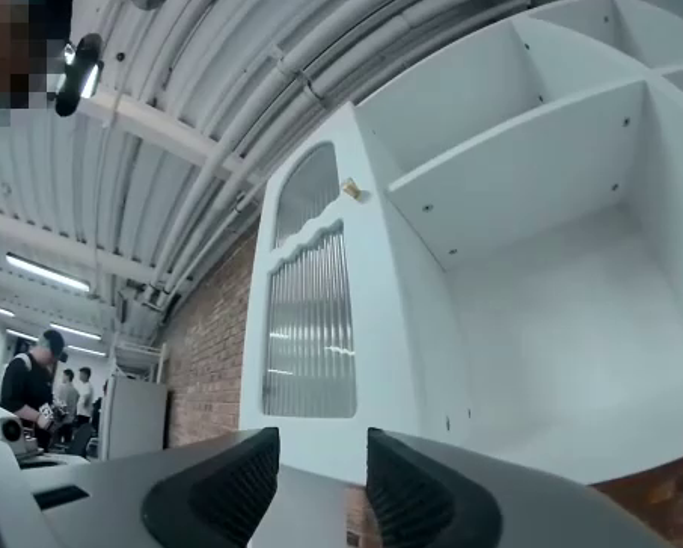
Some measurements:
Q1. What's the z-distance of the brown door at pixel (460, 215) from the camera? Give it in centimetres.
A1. no brown door in this image

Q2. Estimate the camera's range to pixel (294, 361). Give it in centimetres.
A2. roughly 28.7 cm

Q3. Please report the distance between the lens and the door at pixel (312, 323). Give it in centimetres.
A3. roughly 29.1 cm

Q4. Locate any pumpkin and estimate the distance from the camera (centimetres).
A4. not found

